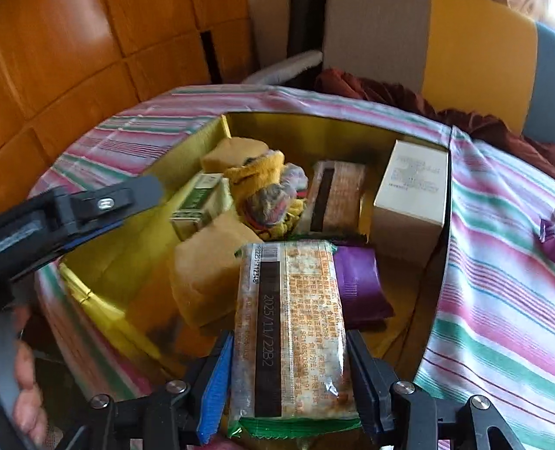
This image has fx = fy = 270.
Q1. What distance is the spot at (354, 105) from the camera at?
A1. ~0.417 meters

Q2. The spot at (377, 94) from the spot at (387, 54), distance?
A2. ~0.426 meters

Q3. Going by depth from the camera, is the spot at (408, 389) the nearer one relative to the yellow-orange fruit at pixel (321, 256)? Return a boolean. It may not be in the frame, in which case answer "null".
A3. null

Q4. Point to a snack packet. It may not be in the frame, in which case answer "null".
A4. (295, 330)

